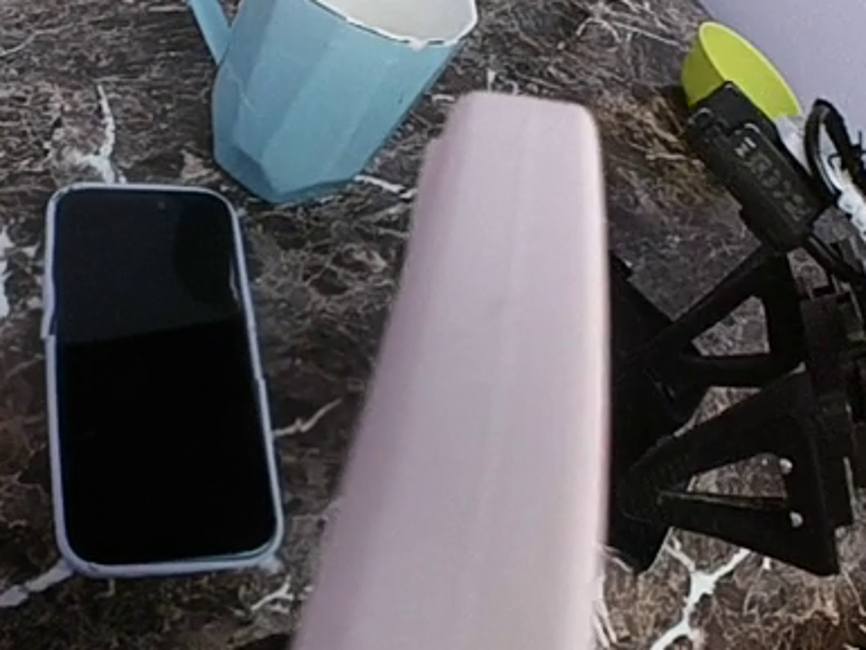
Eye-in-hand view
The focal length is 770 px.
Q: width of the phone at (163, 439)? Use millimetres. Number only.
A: 75
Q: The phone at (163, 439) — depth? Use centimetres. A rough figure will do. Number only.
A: 25
